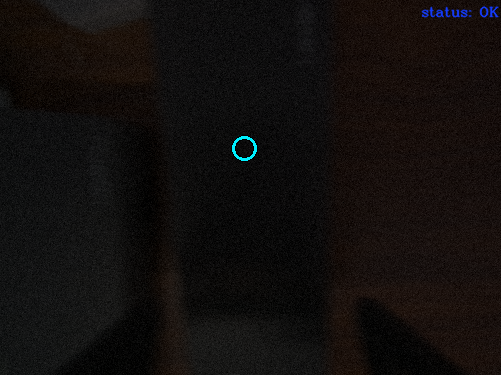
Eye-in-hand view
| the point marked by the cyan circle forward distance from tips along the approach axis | 0.026 m |
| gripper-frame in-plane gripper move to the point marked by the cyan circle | left: 0.002 m, up: 0.063 m |
